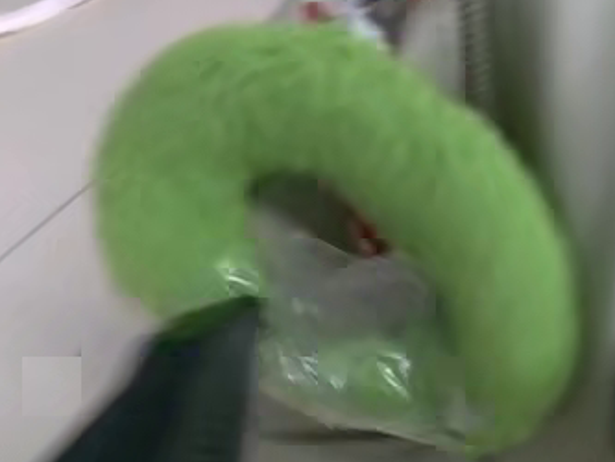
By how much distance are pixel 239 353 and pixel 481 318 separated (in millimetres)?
30

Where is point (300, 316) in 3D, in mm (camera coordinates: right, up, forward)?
(-1, -13, 110)

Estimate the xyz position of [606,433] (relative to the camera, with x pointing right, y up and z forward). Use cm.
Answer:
(4.0, -2.7, 9.3)

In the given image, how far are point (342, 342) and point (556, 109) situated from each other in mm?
45

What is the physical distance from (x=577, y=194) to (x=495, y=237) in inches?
0.51

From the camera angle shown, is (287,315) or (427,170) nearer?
(427,170)

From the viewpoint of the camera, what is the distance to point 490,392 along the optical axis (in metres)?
0.09

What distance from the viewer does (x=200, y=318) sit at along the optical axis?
0.307ft

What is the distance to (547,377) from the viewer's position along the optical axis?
8.8 centimetres

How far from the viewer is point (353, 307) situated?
0.11 meters

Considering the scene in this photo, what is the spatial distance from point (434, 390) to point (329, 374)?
0.055ft

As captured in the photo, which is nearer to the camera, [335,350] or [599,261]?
[599,261]

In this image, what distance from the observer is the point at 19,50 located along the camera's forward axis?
441 mm

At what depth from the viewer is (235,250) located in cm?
11.2

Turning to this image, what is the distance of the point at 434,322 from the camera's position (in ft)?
0.33

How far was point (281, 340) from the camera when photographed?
0.364ft

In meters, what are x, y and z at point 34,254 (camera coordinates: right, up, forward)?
(-0.110, -0.010, 0.306)

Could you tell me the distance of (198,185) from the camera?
0.11m

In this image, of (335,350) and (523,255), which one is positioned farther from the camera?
(335,350)
